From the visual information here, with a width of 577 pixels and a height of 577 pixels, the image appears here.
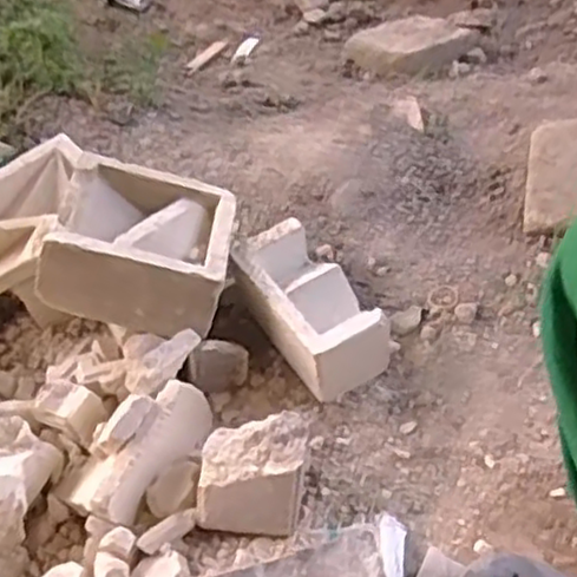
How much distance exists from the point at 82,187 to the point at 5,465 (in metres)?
0.338

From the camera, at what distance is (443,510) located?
84.2 centimetres

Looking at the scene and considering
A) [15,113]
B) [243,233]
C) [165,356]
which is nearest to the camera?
[165,356]

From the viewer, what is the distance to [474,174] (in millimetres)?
1164

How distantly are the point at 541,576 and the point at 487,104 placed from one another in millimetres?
808

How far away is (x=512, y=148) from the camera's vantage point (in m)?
1.162

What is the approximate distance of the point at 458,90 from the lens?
139.8 centimetres

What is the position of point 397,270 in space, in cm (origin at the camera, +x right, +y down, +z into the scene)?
(14.2, -2.1, 106.3)

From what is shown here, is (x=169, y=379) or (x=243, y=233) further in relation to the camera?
(x=243, y=233)

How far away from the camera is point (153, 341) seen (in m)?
0.960

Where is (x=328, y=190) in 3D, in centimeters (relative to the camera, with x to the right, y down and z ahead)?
(5.8, -13.4, 115.5)

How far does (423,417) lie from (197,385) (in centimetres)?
26.3

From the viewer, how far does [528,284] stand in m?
1.001

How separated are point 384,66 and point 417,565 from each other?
1.014 meters

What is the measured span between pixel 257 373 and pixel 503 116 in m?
0.559

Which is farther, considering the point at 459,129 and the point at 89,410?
the point at 459,129

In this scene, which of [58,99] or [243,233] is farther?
[58,99]

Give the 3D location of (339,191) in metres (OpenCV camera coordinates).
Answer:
(0.073, -0.132, 1.157)

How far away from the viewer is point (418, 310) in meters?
0.996

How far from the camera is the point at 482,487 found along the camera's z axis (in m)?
0.849

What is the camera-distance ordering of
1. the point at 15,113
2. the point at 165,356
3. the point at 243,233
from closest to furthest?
the point at 165,356 < the point at 243,233 < the point at 15,113

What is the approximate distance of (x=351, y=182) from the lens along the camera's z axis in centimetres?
117.2

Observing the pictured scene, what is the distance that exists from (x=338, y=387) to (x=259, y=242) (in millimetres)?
201
